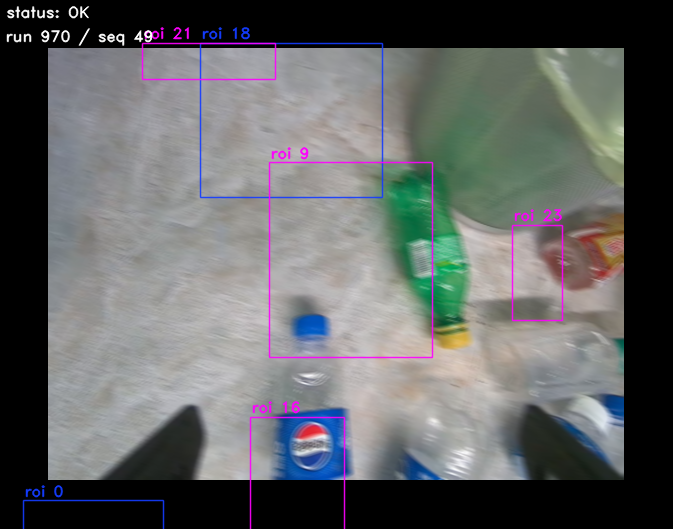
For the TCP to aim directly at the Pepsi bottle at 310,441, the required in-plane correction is 0.034 meters to the left and 0.141 meters down.
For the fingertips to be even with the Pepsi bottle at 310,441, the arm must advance 0.085 meters.
